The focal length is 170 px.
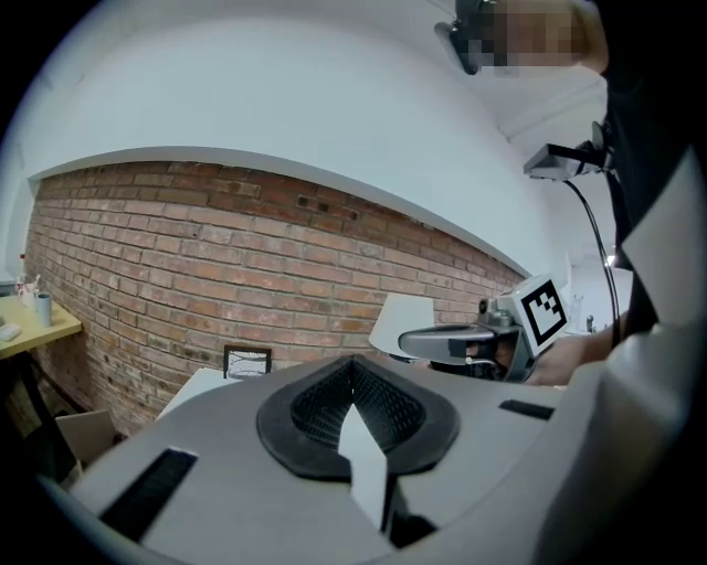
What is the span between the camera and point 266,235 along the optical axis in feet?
1.635

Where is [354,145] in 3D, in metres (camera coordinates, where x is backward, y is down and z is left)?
(-0.445, -0.432, -0.003)

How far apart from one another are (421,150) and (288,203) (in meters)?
0.563

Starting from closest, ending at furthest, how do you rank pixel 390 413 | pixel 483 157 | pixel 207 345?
1. pixel 390 413
2. pixel 207 345
3. pixel 483 157

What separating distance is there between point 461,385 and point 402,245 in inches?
26.10

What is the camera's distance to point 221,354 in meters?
0.443

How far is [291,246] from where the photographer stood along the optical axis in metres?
0.526

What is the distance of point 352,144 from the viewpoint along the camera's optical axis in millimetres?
444

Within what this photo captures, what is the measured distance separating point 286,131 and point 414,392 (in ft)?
2.021

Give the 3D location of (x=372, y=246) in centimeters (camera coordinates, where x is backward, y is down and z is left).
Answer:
(-62.9, -13.0, -7.5)

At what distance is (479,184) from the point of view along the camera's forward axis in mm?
708

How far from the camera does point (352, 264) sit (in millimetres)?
602

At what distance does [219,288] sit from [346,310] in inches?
17.13

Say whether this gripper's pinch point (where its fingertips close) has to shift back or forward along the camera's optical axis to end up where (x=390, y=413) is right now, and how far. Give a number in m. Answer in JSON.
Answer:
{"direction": "back", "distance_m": 0.039}

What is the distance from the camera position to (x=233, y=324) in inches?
18.19

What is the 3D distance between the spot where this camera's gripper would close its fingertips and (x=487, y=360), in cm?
13.2

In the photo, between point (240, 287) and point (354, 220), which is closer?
point (240, 287)

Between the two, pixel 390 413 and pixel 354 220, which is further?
pixel 354 220

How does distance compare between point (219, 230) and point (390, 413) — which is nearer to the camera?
point (390, 413)

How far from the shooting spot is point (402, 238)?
67.7cm

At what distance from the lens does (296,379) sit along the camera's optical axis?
76mm

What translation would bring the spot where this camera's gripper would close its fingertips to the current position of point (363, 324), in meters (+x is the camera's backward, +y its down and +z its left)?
(-0.510, 0.116, -0.033)

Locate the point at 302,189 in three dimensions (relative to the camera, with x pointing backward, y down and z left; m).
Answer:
(-0.530, -0.321, 0.179)

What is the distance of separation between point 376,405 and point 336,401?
2.4 cm

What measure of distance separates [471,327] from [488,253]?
37.40 inches

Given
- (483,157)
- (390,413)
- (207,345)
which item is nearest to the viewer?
(390,413)

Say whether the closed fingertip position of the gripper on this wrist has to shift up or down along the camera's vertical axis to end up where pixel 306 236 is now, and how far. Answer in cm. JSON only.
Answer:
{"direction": "up", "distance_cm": 20.2}
